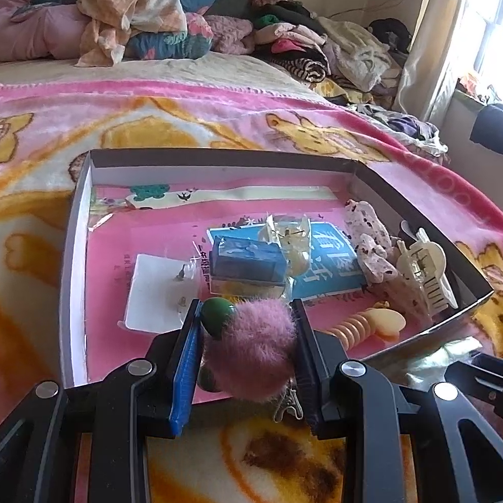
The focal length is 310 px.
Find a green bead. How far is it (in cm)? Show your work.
Position in the image: (215, 313)
Edges: (206, 331), (223, 298)
Span in pixels = sqrt((223 - 206)^2 + (331 - 298)^2) = 37 px
Actual span: about 1.3 cm
Depth = focal length * actual span / span in pixels = 310 * 1.3 / 37 = 10.9 cm
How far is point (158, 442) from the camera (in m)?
0.117
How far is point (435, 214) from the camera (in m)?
0.384
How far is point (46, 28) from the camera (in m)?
0.755
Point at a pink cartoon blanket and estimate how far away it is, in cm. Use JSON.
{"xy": [229, 487], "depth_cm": 10.7}
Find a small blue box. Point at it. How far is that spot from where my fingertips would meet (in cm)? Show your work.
Where the fingertips would meet: pixel (243, 316), depth: about 13.1 cm
Small blue box: pixel (235, 258), depth: about 17.0 cm
Forward = object depth - fingertip depth = 17.0 - 13.1 = 3.9 cm
Right of the fingertips: about -0.5 cm
Down from the fingertips: about -2.2 cm
Straight-line distance = sqrt(forward^2 + right^2 + down^2) = sqrt(3.9^2 + (-0.5)^2 + (-2.2)^2) = 4.5 cm
